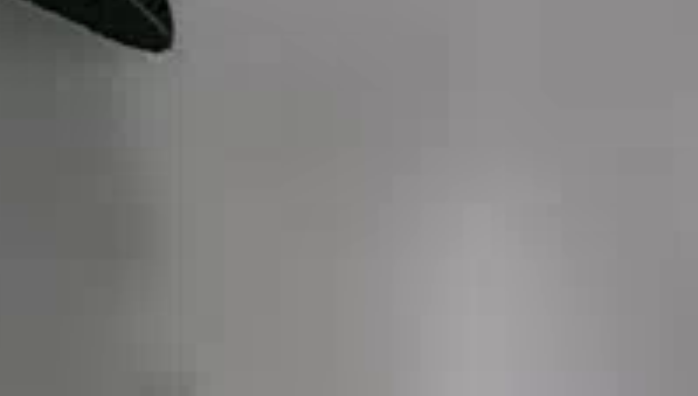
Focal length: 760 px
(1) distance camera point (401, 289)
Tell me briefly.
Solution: 0.254 m, roughly.
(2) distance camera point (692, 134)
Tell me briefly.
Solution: 0.312 m, roughly.
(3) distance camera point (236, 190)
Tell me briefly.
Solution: 0.215 m, roughly.
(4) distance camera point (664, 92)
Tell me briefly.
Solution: 0.296 m, roughly.
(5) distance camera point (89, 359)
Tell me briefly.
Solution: 0.207 m, roughly.
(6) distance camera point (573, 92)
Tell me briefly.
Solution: 0.270 m, roughly.
